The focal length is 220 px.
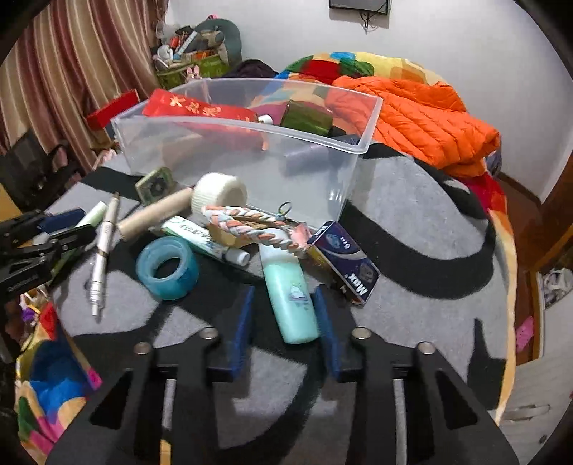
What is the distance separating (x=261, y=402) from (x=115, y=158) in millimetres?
364

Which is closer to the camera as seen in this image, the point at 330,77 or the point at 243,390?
the point at 243,390

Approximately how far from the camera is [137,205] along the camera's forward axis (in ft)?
0.61

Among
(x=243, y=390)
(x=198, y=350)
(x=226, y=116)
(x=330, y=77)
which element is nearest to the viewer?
(x=198, y=350)

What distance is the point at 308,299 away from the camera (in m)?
0.11

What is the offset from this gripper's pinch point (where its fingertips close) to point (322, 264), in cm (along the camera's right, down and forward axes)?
(2.2, -2.1, -0.5)

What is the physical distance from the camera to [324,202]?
138mm

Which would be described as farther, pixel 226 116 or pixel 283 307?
pixel 226 116

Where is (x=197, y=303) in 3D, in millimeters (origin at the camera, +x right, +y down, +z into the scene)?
(-51, 40, 123)

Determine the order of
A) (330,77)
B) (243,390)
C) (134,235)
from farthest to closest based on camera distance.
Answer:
(330,77) > (134,235) > (243,390)

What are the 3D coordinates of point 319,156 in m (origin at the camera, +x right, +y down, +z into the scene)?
(0.020, -0.044, 0.113)

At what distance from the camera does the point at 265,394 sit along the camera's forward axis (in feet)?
0.30

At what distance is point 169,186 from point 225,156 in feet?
0.28

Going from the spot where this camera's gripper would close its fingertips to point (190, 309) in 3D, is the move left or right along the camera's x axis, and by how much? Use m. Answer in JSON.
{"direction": "left", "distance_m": 0.056}

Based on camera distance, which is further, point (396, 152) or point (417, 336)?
point (396, 152)

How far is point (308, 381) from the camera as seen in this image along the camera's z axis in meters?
0.10

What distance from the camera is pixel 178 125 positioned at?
0.14m

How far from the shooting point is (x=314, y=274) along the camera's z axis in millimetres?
136

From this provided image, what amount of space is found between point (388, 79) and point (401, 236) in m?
0.54

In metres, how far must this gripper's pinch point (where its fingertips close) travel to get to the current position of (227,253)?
0.04

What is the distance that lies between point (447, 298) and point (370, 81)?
57.7 centimetres

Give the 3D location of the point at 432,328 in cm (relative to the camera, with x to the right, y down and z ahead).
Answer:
(9.8, 5.9, 11.0)

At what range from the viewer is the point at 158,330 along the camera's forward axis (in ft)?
0.36

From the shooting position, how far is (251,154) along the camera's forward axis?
0.435 ft

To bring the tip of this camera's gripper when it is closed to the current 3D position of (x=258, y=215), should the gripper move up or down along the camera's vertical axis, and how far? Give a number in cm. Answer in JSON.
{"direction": "up", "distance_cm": 5.0}

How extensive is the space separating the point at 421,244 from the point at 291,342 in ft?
0.42

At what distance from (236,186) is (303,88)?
0.550 ft
